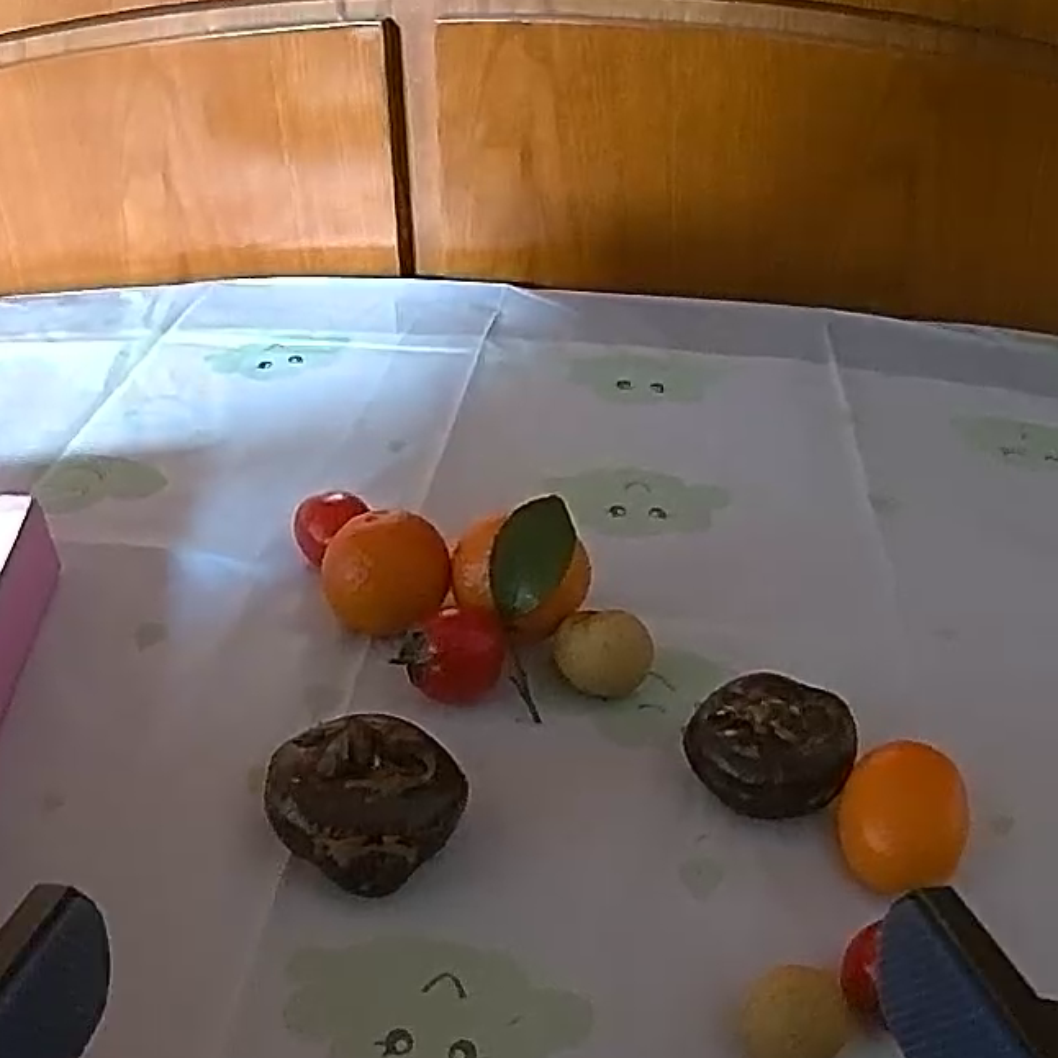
To decrease the gap between the dark brown fruit seen at (362, 791) and the orange seen at (899, 814) by moving only the dark brown fruit seen at (362, 791), do I sweep it left or right in the image?
Right
After swapping the pale round fruit seen at (598, 651) with the dark brown fruit seen at (362, 791), is the dark brown fruit seen at (362, 791) on the right or left side of the pale round fruit seen at (598, 651), as seen by the camera?
Right
If a marble started at the orange seen at (899, 814) and rolled straight toward the left edge of the photo, would it cross the photo's centre line?
Yes
